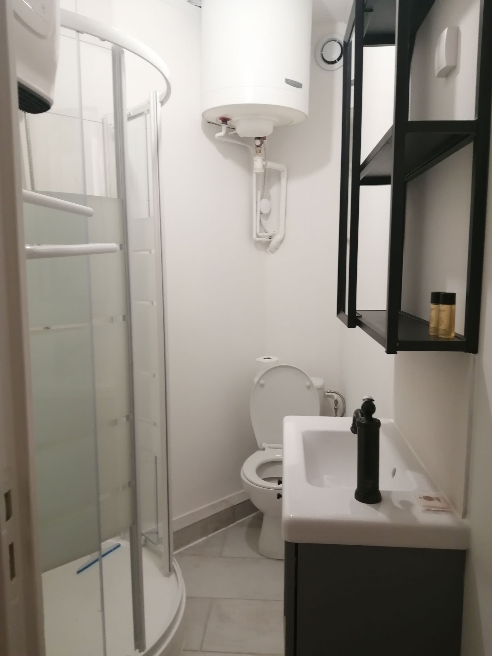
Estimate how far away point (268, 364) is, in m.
2.49
